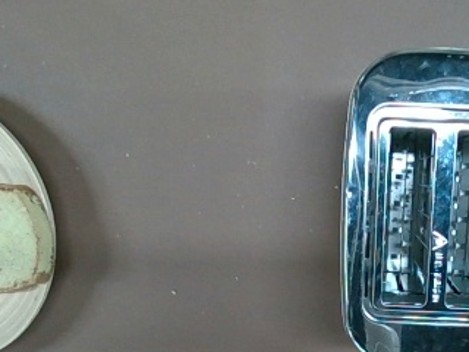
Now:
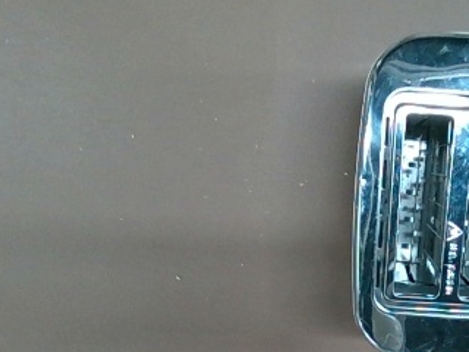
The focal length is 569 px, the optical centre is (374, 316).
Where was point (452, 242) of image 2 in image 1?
[437, 251]
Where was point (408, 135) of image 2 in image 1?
[394, 148]
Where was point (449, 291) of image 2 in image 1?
[436, 299]
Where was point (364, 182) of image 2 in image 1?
[350, 195]
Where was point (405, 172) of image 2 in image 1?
[393, 184]
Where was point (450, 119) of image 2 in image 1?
[433, 132]
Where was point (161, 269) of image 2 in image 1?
[157, 283]
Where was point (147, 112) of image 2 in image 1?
[141, 131]
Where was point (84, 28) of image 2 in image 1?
[78, 51]
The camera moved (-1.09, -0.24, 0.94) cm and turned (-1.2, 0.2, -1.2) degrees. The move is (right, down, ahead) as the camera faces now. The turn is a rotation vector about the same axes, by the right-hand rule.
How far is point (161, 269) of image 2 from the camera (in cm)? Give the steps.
Same point in image 1: (157, 283)
Lens distortion: small
With the camera's turn undone = (157, 283) rotated by (1.2, -0.2, 1.2) degrees = (155, 266)
Shift in x = 155 - 161 = -6 px, too small to triangulate
Estimated depth ≈ 62.6 cm
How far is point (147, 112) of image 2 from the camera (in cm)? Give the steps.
Same point in image 1: (141, 131)
Lens distortion: small
With the camera's turn undone = (141, 131) rotated by (1.2, -0.2, 1.2) degrees = (141, 113)
Shift in x = 141 - 147 = -6 px, too small to triangulate
Estimated depth ≈ 58.4 cm
